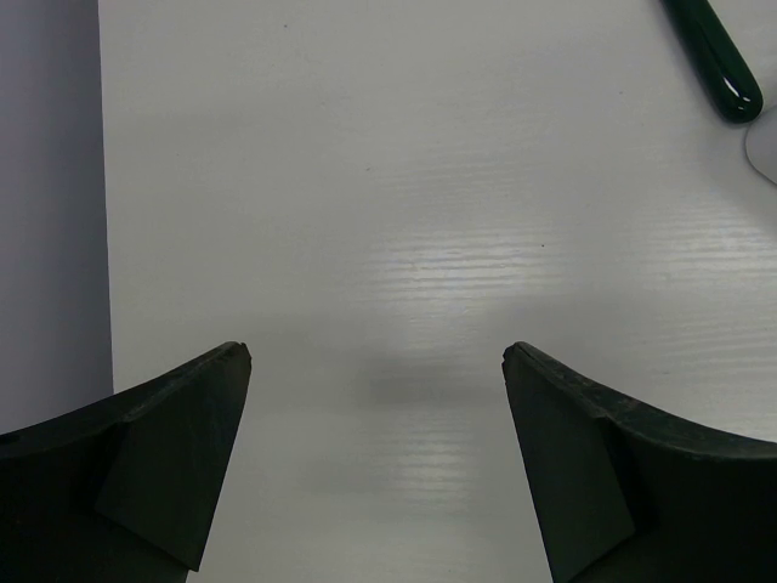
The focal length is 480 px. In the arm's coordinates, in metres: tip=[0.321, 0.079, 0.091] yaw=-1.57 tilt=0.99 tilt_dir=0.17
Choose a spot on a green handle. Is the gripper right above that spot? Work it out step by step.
Green handle: pixel (730, 84)
Spot straight below the gripper: (422, 344)
Error right in the image ≈ 0.130 m
Error up in the image ≈ 0.103 m
Image right, in the arm's axes = (cos(yaw), sin(yaw)) = (cos(-1.57), sin(-1.57)) = (0.001, -1.000)
Image up, in the arm's axes = (-sin(yaw), cos(yaw)) = (1.000, 0.001)
Move = error right × image right + error up × image up = 0.130 × (0.001, -1.000) + 0.103 × (1.000, 0.001) = (0.103, -0.130) m
New position = tip + move = (0.321, 0.079) + (0.103, -0.130) = (0.424, -0.051) m
Length of the move = √(0.103² + (-0.130)²) = 0.166 m
Lined up (within 0.02 m)? 0.166 ≥ 0.02, so no
